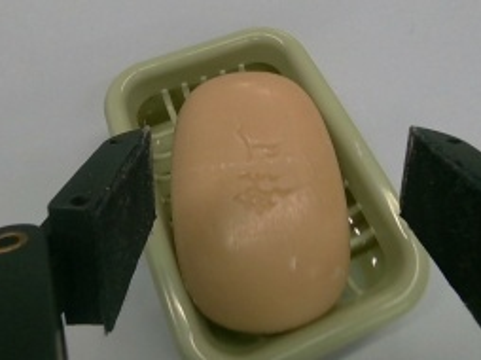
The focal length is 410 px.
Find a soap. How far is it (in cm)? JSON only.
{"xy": [260, 198], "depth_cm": 11.7}
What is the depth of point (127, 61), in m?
0.21
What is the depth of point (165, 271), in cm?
12.7
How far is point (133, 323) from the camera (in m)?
0.15
